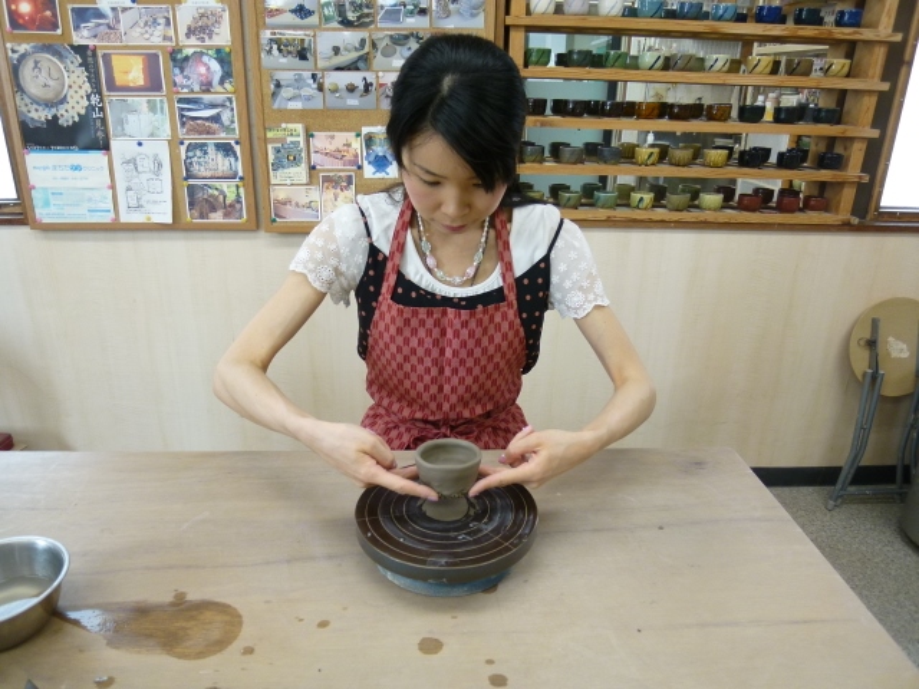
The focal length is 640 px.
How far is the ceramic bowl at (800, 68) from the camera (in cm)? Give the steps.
Opposite edges: (784, 67), (813, 67)
Physical span ≈ 8.1 cm
Span in pixels = 813 - 784 = 29 px
Distance from the camera = focal length × physical span / span in pixels = 640 × 8.1 / 29 = 178.8 cm
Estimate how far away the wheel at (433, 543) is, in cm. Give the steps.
Opposite edges: (356, 534), (535, 531)
Physical span ≈ 22.0 cm
Span in pixels = √((535 - 356)² + (534 - 531)²) = 179 px
Distance from the camera = focal length × physical span / span in pixels = 640 × 22.0 / 179 = 78.7 cm
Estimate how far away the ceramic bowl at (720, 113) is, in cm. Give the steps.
Opposite edges: (705, 112), (731, 112)
Physical span ≈ 7.6 cm
Span in pixels = 731 - 705 = 26 px
Distance from the camera = focal length × physical span / span in pixels = 640 × 7.6 / 26 = 187.1 cm
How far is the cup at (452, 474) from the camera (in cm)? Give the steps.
Opposite edges: (448, 438), (448, 521)
Physical span ≈ 9.1 cm
Span in pixels = 521 - 438 = 83 px
Distance from the camera = focal length × physical span / span in pixels = 640 × 9.1 / 83 = 70.2 cm
